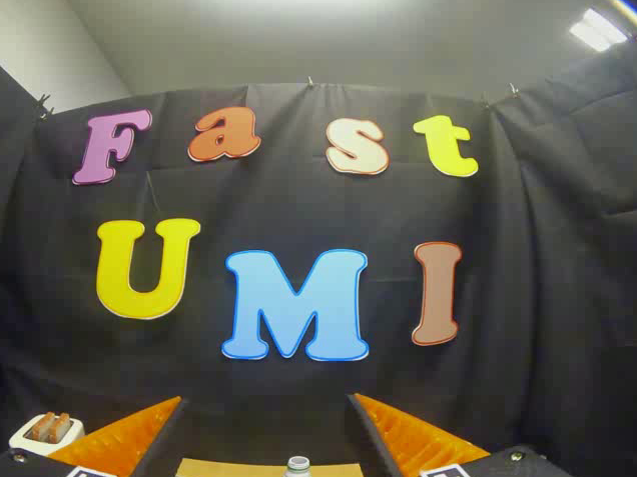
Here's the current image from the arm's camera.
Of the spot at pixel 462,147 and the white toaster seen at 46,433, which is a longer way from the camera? The spot at pixel 462,147
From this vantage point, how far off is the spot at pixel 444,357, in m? 0.777 m
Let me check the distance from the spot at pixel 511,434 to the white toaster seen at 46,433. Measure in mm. 1290 mm
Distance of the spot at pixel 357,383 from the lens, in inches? 29.2 in
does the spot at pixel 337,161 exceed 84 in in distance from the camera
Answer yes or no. No
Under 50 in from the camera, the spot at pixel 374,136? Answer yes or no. Yes
